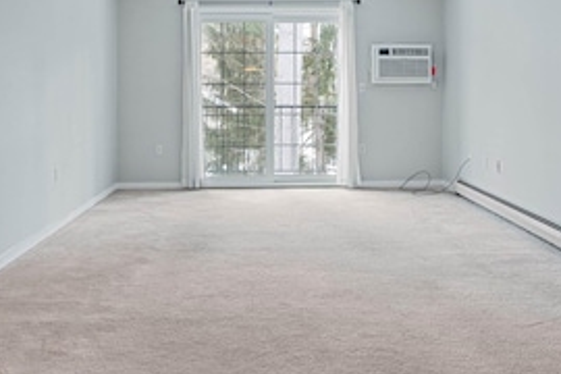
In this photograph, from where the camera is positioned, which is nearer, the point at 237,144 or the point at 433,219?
the point at 433,219

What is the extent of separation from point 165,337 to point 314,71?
16.2 ft

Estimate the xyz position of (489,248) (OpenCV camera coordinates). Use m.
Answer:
(1.55, 0.43, 4.72)

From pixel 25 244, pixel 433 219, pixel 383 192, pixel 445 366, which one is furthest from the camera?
pixel 383 192

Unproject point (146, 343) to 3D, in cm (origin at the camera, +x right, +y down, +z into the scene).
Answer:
(-62, 71, 297)

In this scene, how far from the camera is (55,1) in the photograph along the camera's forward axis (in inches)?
194

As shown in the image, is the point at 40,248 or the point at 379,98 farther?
the point at 379,98

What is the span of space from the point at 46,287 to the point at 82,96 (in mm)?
2574

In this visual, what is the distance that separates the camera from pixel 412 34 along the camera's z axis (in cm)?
733

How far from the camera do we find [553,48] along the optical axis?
15.3 feet

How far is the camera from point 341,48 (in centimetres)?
725

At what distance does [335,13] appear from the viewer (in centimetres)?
729

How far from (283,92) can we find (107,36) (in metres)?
2.16

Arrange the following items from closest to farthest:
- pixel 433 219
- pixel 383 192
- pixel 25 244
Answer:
pixel 25 244
pixel 433 219
pixel 383 192

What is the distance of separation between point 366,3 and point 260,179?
2485mm

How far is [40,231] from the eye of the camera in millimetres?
4834

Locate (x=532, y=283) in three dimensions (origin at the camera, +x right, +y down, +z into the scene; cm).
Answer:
(154, 57, 391)

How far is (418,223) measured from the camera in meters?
5.57

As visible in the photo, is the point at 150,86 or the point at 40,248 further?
the point at 150,86

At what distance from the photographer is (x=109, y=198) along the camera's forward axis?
6759 mm

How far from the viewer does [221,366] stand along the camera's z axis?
8.98 ft

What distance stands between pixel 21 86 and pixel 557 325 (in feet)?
12.1

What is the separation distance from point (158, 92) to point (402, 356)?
5181mm
